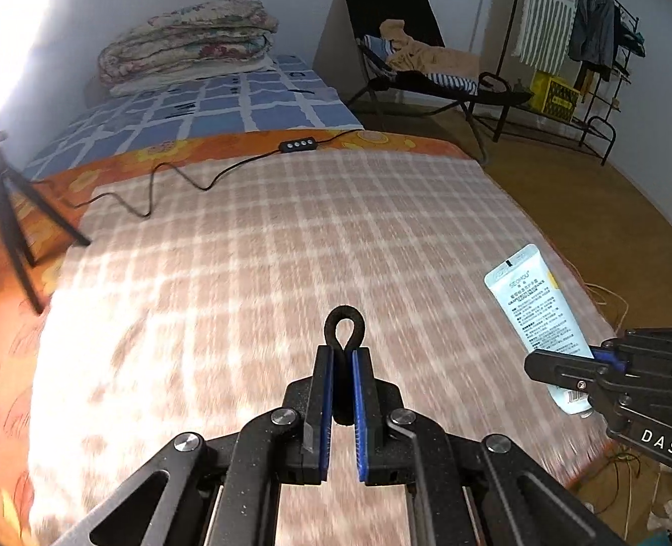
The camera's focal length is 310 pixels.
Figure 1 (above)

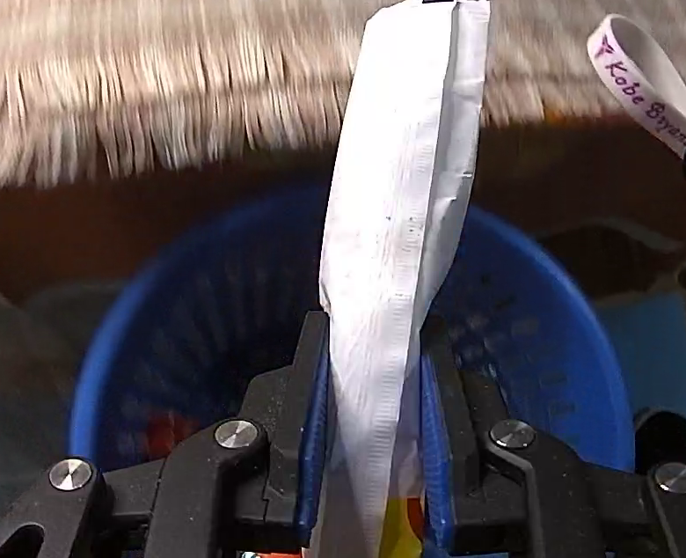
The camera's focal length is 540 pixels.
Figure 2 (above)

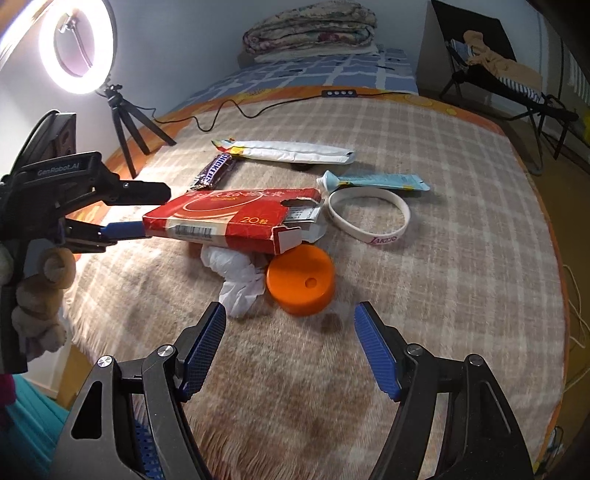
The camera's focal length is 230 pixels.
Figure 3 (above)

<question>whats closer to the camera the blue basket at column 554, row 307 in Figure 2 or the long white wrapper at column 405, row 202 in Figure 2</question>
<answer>The long white wrapper sits closer.</answer>
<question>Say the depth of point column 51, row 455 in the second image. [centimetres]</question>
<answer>It's about 41.7 centimeters away.</answer>
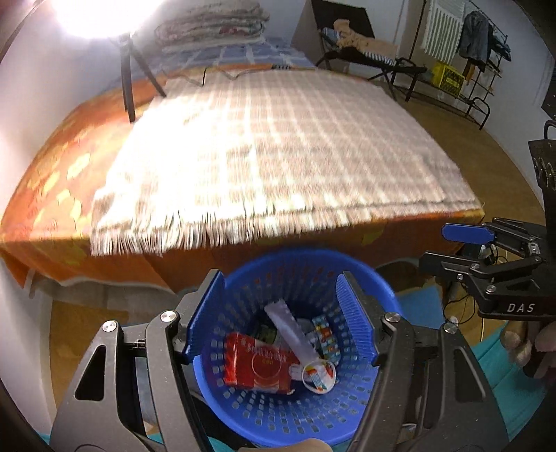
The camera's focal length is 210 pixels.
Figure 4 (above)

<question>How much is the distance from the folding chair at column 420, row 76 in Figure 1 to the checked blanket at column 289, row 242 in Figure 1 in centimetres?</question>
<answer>Around 82.8 centimeters.</answer>
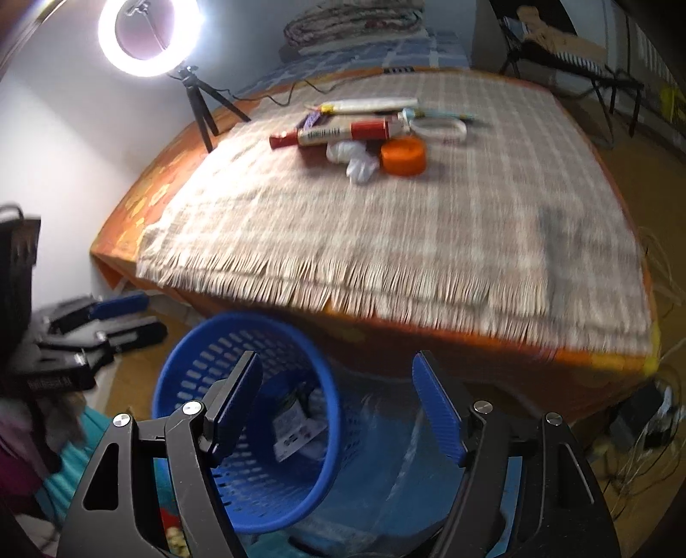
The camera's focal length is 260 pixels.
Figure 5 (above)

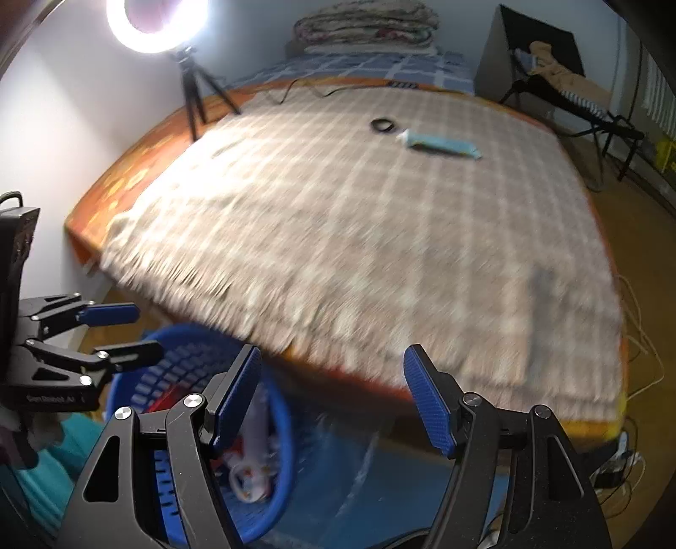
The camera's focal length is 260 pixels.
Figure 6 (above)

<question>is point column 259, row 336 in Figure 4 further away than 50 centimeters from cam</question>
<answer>Nope</answer>
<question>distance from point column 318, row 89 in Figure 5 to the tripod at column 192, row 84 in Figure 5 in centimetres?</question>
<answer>Roughly 27.5 centimeters in a straight line.</answer>
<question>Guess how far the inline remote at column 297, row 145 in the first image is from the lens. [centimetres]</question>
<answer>The depth is 46.8 centimeters.</answer>
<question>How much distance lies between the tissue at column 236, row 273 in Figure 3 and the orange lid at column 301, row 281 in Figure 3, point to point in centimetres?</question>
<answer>That's roughly 4.9 centimeters.</answer>
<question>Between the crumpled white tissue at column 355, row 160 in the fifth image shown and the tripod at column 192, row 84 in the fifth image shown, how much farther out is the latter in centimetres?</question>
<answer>Just about 11.1 centimeters.</answer>
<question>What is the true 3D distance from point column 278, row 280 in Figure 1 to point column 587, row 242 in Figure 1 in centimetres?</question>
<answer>Best guess: 138.6 centimeters.</answer>
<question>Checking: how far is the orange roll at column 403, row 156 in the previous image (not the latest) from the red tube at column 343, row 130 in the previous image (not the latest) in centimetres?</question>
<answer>About 6.9 centimeters apart.</answer>
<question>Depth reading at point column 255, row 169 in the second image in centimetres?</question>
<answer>I'd estimate 20.8 centimeters.</answer>
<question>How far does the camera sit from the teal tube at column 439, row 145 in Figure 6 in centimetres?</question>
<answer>Maybe 27.0 centimeters.</answer>
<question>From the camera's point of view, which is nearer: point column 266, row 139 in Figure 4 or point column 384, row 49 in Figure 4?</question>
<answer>Point column 266, row 139 in Figure 4 is the nearer one.</answer>
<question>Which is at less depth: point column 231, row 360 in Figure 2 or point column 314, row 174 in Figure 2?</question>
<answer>Pretty sure it's point column 314, row 174 in Figure 2.</answer>
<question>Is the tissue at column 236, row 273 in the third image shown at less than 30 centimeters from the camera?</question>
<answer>Yep</answer>
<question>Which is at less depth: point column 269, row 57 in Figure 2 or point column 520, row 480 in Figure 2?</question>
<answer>Point column 520, row 480 in Figure 2.</answer>
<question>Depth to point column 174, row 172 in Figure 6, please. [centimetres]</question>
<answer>34.1 centimeters.</answer>
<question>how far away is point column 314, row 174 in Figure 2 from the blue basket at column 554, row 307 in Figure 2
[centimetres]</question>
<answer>Estimated: 13.8 centimeters.</answer>
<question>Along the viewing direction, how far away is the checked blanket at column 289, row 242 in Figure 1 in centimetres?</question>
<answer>The camera is 32.6 centimeters from the checked blanket at column 289, row 242 in Figure 1.</answer>
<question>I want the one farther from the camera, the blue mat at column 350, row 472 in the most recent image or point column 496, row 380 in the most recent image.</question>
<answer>I think the blue mat at column 350, row 472 in the most recent image.</answer>
